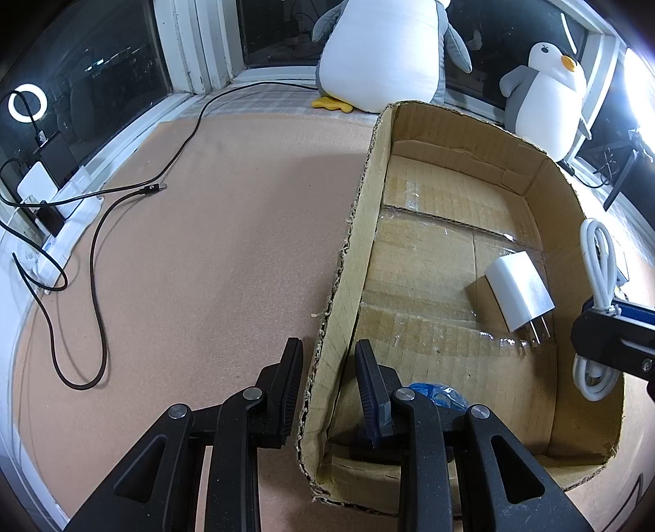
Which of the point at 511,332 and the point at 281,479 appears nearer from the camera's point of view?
the point at 281,479

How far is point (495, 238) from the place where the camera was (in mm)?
170

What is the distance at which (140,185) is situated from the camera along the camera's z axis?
0.21 metres

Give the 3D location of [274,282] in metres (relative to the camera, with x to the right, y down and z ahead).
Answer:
(-0.034, 0.003, 0.156)

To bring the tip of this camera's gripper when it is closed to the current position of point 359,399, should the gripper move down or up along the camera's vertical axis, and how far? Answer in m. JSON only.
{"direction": "down", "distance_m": 0.026}

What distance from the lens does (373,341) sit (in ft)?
0.44

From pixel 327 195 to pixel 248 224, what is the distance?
2.60 inches

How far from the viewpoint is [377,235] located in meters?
0.17

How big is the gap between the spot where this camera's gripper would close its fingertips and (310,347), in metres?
0.01

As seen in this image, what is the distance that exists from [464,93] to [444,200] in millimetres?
331

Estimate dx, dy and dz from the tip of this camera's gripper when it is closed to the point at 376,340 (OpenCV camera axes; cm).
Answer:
(2.6, -0.1, 0.3)

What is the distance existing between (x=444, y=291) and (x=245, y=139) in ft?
0.83

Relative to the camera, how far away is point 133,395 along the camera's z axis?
115mm

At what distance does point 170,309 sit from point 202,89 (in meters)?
0.46

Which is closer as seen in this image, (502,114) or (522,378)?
(522,378)

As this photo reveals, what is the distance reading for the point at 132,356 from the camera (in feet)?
0.42

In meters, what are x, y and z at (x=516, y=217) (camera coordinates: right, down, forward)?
(0.174, -0.057, 0.181)

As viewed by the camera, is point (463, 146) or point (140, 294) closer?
point (140, 294)

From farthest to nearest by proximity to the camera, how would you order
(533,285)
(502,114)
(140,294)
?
(502,114)
(140,294)
(533,285)

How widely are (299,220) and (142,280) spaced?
0.13m

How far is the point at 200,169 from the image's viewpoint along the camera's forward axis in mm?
218

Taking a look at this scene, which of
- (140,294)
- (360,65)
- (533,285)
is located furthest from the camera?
(360,65)

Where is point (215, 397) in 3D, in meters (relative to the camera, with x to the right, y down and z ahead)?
(-0.064, 0.067, 0.121)

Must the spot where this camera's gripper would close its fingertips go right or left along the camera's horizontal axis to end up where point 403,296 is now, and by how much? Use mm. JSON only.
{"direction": "right", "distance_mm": 45}

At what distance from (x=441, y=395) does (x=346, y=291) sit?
0.07m

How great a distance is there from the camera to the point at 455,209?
18.2 cm

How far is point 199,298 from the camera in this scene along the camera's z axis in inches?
5.93
